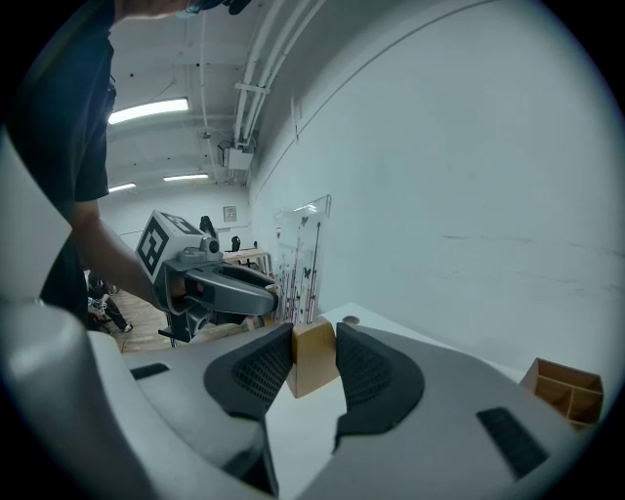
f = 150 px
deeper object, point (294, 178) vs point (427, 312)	Point (294, 178).
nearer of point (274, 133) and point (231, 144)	Point (274, 133).
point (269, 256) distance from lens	2.89 m.
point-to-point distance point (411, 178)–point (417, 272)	0.41 m.
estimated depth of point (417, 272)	0.57 m.
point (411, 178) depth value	0.53 m.
